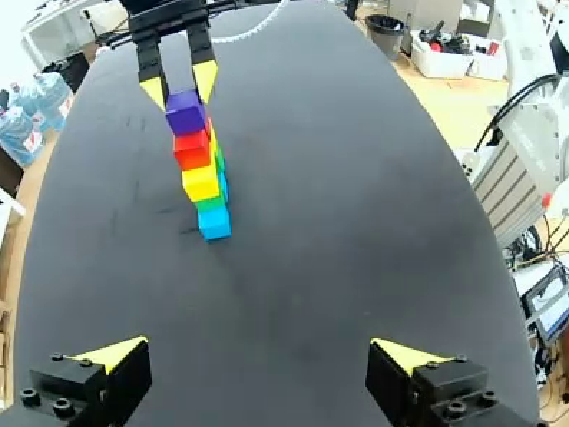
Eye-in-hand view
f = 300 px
Operator: When a scanner sweeps this picture from top to bottom, does it reach the blue cube at (212, 219) earlier than the red cube at (191, 146)?
A) no B) yes
Robot: A
Operator: If rows were numbered upward starting from the bottom edge, which of the purple cube at (184, 105) or the yellow cube at (201, 182) would be in a higher-numbered row?
A) the yellow cube B) the purple cube
Robot: B
Operator: Would the purple cube at (184, 105) sit on the left once the photo is rotated through 180 degrees?
A) no B) yes
Robot: A
Operator: Does dragging the purple cube at (184, 105) rightward take it away from the middle of the image?
A) yes B) no
Robot: B
Operator: If you cut the photo in half but wanted to keep the red cube at (191, 146), which half would you throw away, right or left?
A) left B) right
Robot: B
